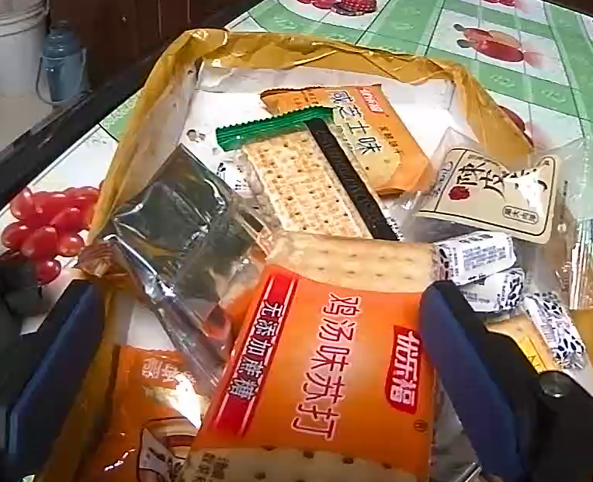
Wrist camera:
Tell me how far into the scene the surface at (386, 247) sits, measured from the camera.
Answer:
The surface at (386, 247) is at a depth of 159 mm.
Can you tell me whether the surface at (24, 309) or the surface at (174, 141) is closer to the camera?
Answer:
The surface at (24, 309) and the surface at (174, 141) differ in depth, and the closer of them is the surface at (24, 309).
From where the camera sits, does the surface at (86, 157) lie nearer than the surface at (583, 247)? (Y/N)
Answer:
N
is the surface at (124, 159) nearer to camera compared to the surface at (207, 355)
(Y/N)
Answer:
N
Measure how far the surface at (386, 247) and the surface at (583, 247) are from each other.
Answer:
From the surface at (386, 247) to the surface at (583, 247) it is 94 mm.
